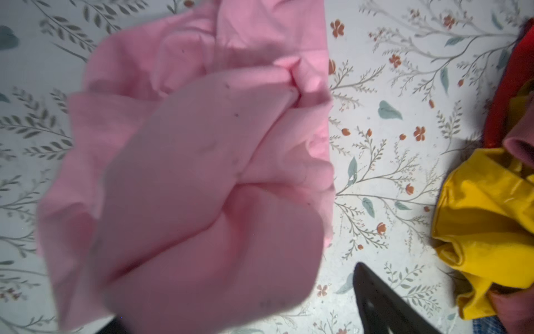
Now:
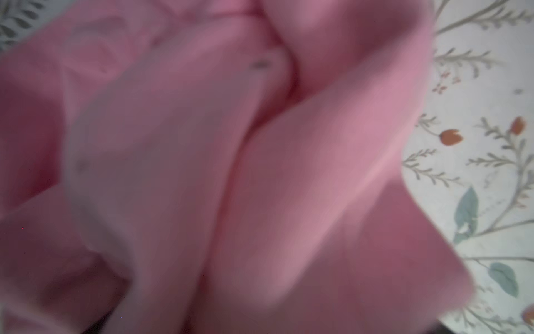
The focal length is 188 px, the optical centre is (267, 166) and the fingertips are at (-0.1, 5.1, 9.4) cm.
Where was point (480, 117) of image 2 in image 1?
[356, 125]
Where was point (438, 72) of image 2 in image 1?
[341, 102]
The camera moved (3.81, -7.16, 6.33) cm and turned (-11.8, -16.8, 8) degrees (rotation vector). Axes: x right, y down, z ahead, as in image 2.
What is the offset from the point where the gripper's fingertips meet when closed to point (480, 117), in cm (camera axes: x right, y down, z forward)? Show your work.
Same point in image 1: (356, 125)
Lens distortion: small
With the camera's turn undone = (356, 125) rotated by (11.8, 16.8, -8) degrees = (437, 46)
Parallax in y = 46 − 117 = -71 px
Pixels from centre = 46 − 166 = -120 px
Depth = (focal length × move down − pixels from centre × move ahead) ÷ parallax = (188 × (-7.16) − (-120) × 6.33) ÷ (-71) = (-1346.08 − (-759.6)) ÷ (-71) = -586.48 ÷ (-71) = 8.3 cm
Right of the camera ≈ 9.5 cm
Down from the camera ≈ -2.0 cm
From the fingertips = (right, down, depth) − fingertips = (9.5, -2.0, 8.3) − (-0.1, 5.1, 9.4) = (9.6, -7.1, -1.1) cm
Would closing now pinch that exact spot? no
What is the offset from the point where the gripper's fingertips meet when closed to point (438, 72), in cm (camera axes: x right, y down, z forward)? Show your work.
Same point in image 1: (341, 102)
Lens distortion: small
With the camera's turn undone = (341, 102) rotated by (11.8, 16.8, -8) degrees = (413, 19)
Parallax in y = 19 − 72 = -53 px
Pixels from centre = 19 − 166 = -147 px
Depth = (focal length × move down − pixels from centre × move ahead) ÷ parallax = (188 × (-7.16) − (-147) × 6.33) ÷ (-53) = (-1346.08 − (-930.51)) ÷ (-53) = -415.57 ÷ (-53) = 7.8 cm
Right of the camera ≈ 7.1 cm
Down from the camera ≈ -3.6 cm
From the fingertips = (right, down, depth) − fingertips = (7.1, -3.6, 7.8) − (-0.1, 5.1, 9.4) = (7.2, -8.7, -1.6) cm
Would closing now pinch that exact spot? no
